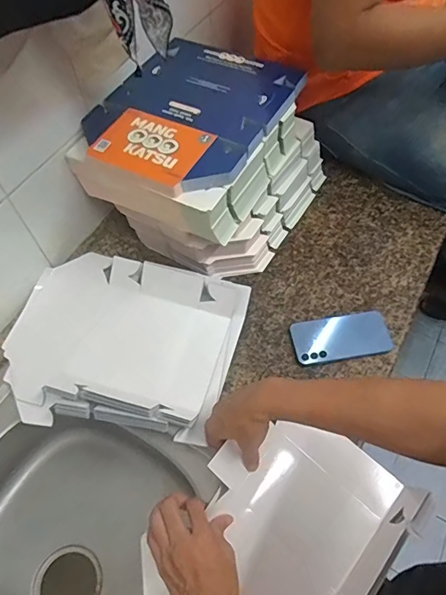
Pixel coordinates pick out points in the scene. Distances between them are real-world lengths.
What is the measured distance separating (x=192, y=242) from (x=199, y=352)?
0.19m

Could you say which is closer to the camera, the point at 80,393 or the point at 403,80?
the point at 80,393

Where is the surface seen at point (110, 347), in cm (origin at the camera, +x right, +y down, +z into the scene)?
(-18.8, 8.3, 71.8)

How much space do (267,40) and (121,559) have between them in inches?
38.08

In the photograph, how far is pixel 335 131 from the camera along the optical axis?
858 mm

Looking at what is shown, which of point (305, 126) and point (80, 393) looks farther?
point (305, 126)

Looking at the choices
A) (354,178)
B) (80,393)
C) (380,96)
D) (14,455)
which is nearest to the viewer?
(80,393)

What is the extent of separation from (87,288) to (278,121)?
0.44 m

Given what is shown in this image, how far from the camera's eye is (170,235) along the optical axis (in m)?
0.76

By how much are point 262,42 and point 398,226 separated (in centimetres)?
45.0

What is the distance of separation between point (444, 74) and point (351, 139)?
0.18m

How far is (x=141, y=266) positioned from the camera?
2.511 ft

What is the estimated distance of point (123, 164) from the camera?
2.151 feet

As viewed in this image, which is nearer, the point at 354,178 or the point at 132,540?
the point at 132,540

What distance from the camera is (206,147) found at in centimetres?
66.2

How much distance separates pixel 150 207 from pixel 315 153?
38.1cm

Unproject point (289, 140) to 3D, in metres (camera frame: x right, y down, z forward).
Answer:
(0.123, -0.289, 0.797)

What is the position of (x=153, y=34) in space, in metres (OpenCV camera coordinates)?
(-0.085, -0.319, 0.524)

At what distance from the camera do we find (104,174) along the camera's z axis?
0.69m

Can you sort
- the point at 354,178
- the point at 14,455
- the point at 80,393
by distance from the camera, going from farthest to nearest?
the point at 354,178, the point at 14,455, the point at 80,393

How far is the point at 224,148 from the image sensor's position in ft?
2.19

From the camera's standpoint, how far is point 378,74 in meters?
0.75

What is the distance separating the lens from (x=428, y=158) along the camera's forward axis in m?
0.82
